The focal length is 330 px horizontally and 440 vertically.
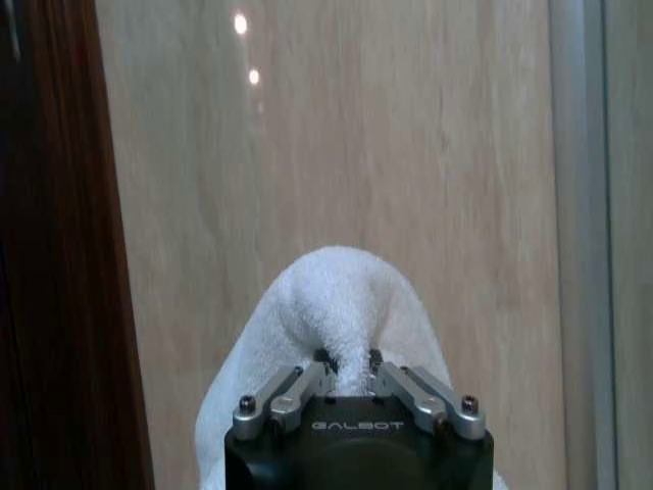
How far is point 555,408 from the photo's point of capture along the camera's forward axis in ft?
1.221

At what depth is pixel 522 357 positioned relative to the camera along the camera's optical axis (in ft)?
1.204

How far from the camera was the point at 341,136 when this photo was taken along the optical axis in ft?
1.133

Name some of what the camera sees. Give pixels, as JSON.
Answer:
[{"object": "towel", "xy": [342, 307]}]

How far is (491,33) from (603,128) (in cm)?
13.0

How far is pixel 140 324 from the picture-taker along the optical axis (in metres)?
0.345

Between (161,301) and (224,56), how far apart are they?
0.659ft

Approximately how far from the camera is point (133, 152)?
0.335 metres

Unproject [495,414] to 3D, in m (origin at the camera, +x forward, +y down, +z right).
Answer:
(0.375, 0.142, 0.189)

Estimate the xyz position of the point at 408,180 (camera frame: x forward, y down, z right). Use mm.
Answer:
(352, -56, 84)

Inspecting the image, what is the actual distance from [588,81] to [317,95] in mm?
266

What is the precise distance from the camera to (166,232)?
0.341m

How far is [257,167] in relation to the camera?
1.123 ft

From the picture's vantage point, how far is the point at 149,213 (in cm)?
33.9

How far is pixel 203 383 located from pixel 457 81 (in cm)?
36.3
